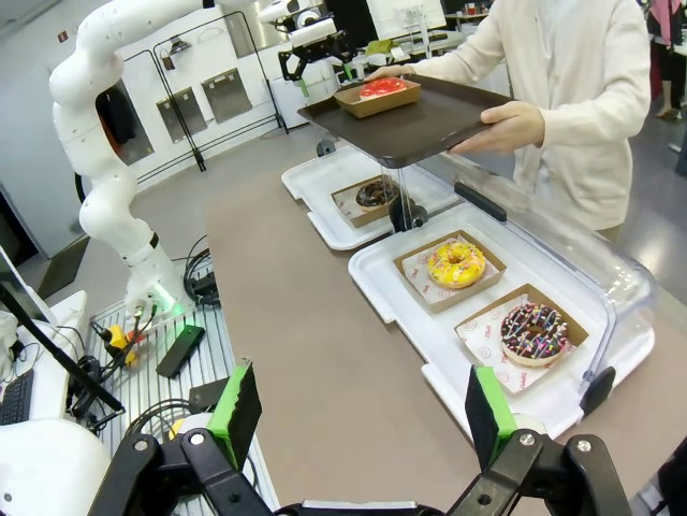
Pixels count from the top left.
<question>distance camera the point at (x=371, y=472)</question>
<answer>roughly 42.4 centimeters</answer>
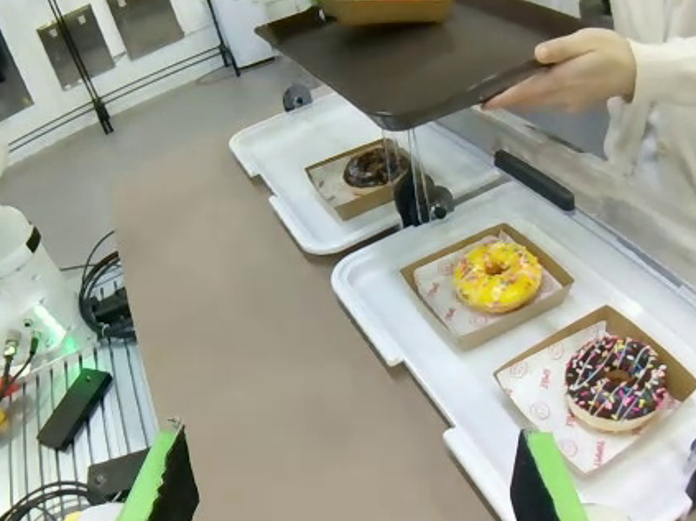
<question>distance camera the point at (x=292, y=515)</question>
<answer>roughly 48.9 centimeters</answer>
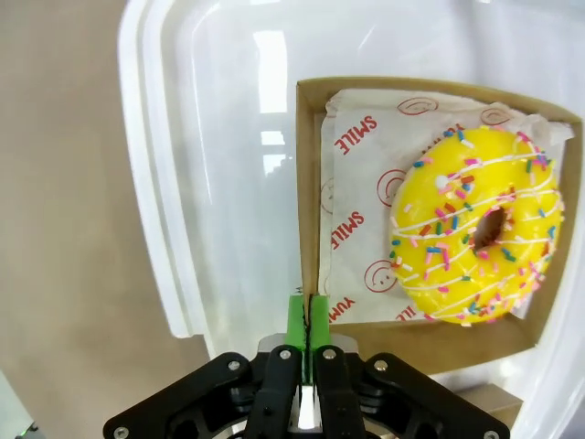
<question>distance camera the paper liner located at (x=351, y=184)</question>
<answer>roughly 14.8 centimeters</answer>
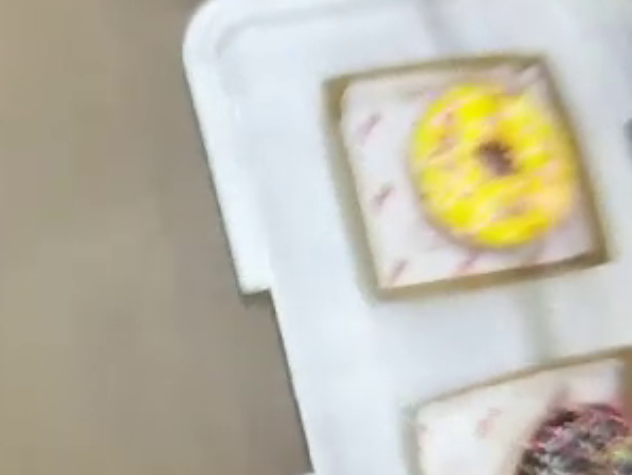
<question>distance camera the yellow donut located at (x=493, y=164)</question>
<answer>roughly 41.7 centimeters</answer>
